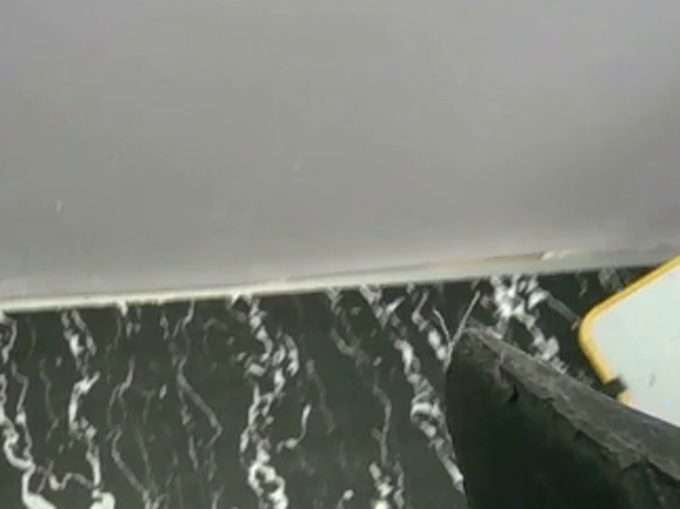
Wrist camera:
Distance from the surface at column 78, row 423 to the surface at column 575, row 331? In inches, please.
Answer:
approx. 18.7 in
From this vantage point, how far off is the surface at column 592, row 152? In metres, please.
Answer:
approx. 0.864 m
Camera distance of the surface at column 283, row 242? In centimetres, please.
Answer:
approx. 81.4 cm
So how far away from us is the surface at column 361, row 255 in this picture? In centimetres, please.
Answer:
approx. 86.8 cm
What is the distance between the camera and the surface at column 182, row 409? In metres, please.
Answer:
approx. 0.711 m
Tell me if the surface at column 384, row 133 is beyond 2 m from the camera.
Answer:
no
